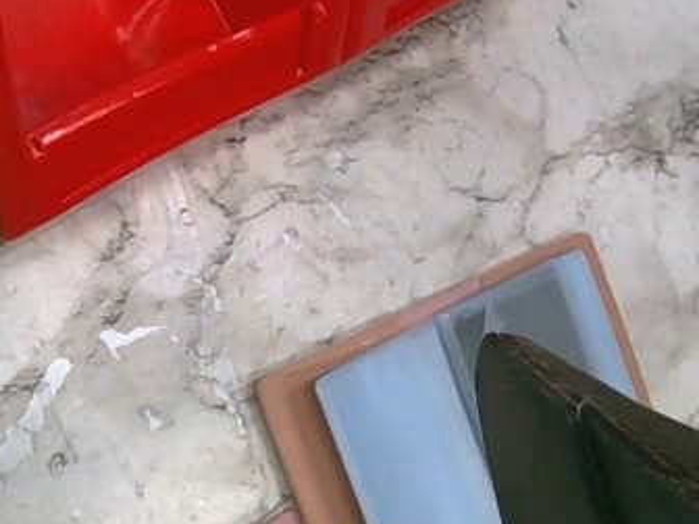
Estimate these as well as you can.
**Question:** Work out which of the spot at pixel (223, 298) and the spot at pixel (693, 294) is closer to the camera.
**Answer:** The spot at pixel (223, 298).

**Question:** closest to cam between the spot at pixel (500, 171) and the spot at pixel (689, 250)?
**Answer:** The spot at pixel (500, 171).

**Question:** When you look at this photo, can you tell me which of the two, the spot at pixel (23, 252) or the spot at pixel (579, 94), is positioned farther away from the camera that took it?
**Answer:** The spot at pixel (579, 94).

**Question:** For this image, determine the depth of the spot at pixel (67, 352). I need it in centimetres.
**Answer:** ~25.1 centimeters.

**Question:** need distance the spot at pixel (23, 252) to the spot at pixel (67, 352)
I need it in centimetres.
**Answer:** ~3.1 centimeters.

